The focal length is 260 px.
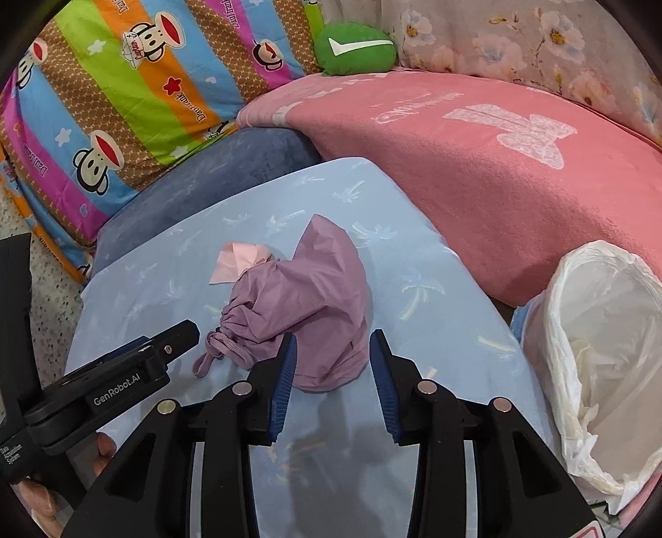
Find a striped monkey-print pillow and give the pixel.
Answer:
(104,94)

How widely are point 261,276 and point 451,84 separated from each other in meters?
0.73

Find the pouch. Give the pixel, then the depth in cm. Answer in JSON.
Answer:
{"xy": [305, 299], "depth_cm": 17.8}

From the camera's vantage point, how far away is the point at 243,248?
0.896 feet

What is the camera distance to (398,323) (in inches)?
7.58

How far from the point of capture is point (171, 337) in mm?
129

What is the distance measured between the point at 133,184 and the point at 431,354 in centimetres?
98.1

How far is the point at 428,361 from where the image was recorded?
167 millimetres

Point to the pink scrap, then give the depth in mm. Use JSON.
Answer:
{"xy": [238, 261], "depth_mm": 267}

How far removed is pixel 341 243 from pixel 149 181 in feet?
2.92

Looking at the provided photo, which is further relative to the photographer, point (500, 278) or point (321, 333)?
point (500, 278)

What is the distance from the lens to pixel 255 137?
0.64 m

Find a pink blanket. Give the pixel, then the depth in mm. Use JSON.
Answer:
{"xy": [476, 166], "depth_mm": 272}

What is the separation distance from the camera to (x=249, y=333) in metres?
0.20

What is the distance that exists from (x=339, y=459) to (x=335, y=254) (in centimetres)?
14.4

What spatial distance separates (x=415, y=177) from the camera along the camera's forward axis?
1.224ft

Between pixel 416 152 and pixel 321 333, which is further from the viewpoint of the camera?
pixel 416 152

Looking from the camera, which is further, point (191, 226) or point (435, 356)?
point (191, 226)

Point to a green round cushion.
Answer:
(356, 48)

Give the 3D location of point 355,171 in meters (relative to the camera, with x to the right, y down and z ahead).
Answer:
(0.034, -0.158, 0.356)

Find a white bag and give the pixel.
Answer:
(595, 351)

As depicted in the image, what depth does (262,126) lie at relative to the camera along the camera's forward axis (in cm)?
71.7

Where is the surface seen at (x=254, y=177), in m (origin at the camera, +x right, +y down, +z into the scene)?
(-0.197, -0.254, 0.589)
